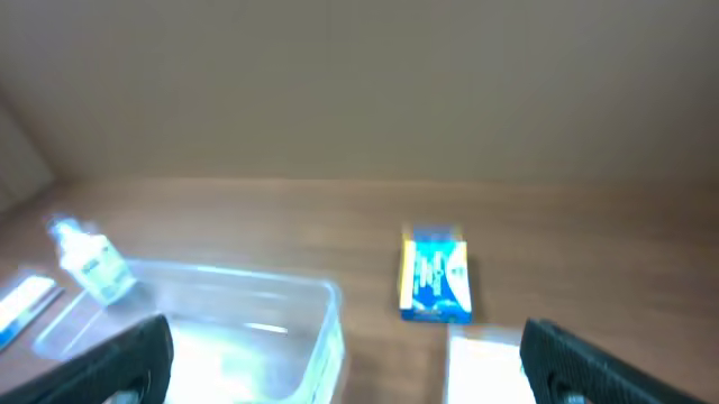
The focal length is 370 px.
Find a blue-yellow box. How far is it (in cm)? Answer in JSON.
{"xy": [435, 278], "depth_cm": 46.0}
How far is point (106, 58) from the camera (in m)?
0.676
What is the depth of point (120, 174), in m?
0.884
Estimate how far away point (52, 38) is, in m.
0.678
